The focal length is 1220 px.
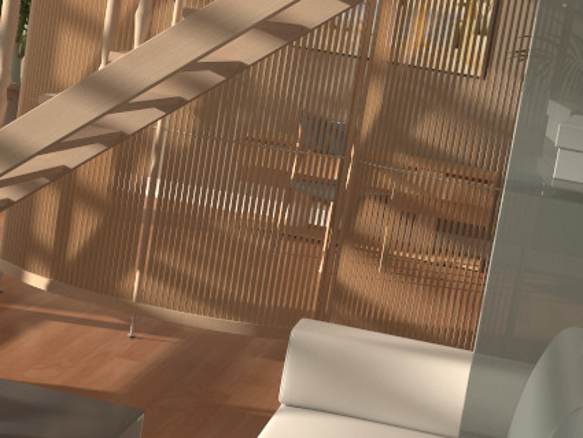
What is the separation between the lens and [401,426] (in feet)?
10.4

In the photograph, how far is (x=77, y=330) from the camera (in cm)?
496

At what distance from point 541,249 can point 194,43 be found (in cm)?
276

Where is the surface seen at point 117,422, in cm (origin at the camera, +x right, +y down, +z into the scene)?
(-44, 52, 313)

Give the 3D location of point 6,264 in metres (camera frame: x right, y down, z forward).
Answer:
(-1.22, 0.19, 5.27)

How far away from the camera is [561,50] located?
3.12ft

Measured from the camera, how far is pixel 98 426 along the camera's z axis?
3.08m

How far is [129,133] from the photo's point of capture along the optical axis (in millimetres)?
4682

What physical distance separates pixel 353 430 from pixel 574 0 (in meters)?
2.22

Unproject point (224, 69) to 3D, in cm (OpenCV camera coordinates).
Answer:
(-24, -53, 434)

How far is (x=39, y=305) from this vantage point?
17.2 ft

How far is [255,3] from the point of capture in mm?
3582

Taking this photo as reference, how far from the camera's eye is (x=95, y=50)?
16.1ft

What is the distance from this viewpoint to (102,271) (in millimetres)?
4984

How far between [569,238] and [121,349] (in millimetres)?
3954

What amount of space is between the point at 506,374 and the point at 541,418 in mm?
45
